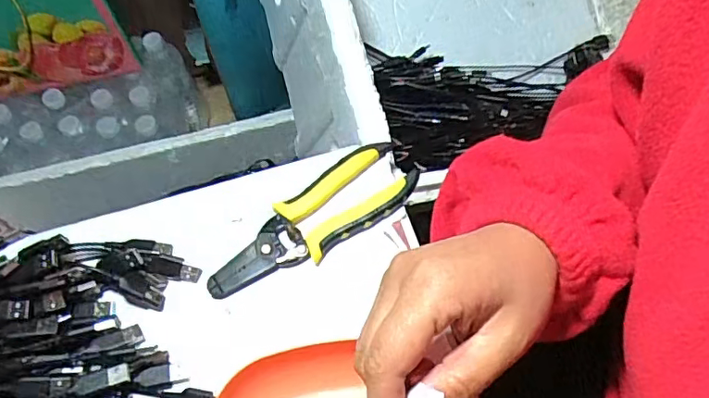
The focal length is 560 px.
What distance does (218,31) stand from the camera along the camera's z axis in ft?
2.456

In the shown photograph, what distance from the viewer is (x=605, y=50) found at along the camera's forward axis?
31.85 inches

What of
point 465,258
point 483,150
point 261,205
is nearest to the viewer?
point 465,258

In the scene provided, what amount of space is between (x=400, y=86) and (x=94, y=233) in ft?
1.155

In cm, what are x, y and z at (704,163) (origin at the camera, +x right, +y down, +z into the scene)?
(14.6, -1.5, 23.3)

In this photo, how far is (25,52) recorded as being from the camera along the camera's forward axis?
2.593 feet

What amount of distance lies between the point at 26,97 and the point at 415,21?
23.56 inches

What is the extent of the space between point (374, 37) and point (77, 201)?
52.3 cm

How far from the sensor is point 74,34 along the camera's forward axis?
2.573 ft

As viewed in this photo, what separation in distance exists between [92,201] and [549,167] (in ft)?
2.562

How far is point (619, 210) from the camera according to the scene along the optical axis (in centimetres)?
28.1

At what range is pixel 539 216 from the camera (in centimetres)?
28.4

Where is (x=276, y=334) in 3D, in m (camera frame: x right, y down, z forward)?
(-0.075, 0.129, 0.534)

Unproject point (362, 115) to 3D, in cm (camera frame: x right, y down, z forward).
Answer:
(0.7, -7.0, 46.9)

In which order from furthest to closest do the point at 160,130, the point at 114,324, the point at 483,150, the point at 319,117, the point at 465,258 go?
the point at 160,130 > the point at 319,117 > the point at 114,324 > the point at 483,150 > the point at 465,258

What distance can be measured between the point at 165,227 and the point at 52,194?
19.29 inches

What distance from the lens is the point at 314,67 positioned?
0.549 m

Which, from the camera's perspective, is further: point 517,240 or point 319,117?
point 319,117

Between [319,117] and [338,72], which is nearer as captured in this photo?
[338,72]

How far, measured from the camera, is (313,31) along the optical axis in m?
0.524

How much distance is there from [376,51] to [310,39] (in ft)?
0.527

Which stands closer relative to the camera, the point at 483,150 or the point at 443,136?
the point at 483,150

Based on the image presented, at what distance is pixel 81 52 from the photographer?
32.05 inches
